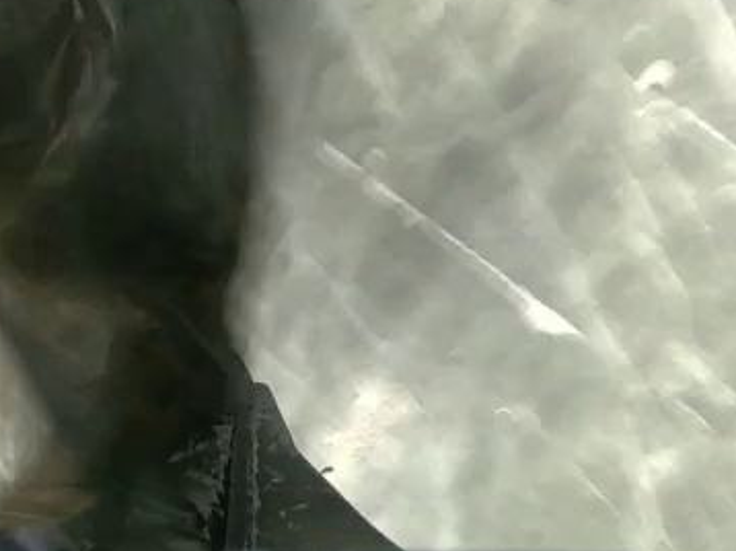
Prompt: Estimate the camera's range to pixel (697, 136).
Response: About 0.282 metres.

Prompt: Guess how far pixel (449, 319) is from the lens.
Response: 0.274 metres.

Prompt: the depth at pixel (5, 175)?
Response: 0.246 metres.

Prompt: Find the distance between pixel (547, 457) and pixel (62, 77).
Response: The distance is about 0.204 metres.

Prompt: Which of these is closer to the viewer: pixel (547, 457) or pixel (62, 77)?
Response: Pixel (62, 77), it seems.

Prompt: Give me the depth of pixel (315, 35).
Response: I'd estimate 0.260 metres.

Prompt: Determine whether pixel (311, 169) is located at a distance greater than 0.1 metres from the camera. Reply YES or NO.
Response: YES

